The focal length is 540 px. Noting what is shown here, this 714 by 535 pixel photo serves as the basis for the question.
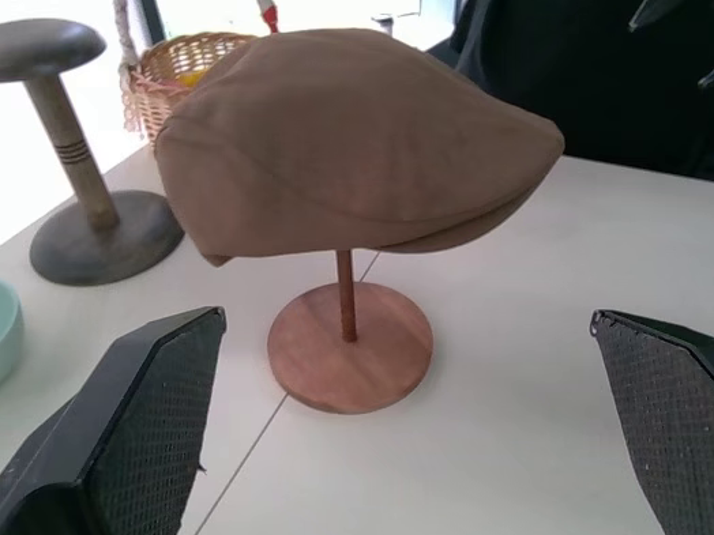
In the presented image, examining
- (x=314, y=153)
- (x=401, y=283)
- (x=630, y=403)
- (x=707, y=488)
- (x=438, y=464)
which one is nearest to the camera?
(x=707, y=488)

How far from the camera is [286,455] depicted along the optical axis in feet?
1.212

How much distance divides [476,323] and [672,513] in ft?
1.270

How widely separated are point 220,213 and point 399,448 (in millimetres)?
205

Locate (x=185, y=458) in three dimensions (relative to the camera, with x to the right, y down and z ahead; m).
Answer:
(-0.026, 0.029, 0.081)

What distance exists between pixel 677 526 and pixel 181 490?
2.89 inches

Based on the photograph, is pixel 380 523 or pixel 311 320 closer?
pixel 380 523

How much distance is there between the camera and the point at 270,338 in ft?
1.421

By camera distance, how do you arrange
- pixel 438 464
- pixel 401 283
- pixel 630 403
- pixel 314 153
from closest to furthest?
pixel 630 403 → pixel 314 153 → pixel 438 464 → pixel 401 283

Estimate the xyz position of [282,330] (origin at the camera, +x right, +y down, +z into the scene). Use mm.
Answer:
(-61, 51, 439)

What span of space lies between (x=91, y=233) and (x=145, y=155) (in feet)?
0.583

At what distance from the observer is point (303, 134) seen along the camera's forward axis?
289 mm

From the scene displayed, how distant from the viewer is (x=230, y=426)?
1.271ft

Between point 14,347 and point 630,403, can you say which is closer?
point 630,403

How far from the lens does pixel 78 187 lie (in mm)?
530

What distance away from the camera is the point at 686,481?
75mm

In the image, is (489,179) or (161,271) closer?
(489,179)

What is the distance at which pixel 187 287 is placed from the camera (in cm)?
50.2

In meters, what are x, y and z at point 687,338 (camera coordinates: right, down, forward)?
(0.049, 0.010, 0.078)

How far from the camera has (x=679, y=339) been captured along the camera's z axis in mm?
78

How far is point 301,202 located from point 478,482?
0.220 meters

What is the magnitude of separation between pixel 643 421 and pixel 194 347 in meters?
0.074

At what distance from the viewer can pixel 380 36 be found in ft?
1.079
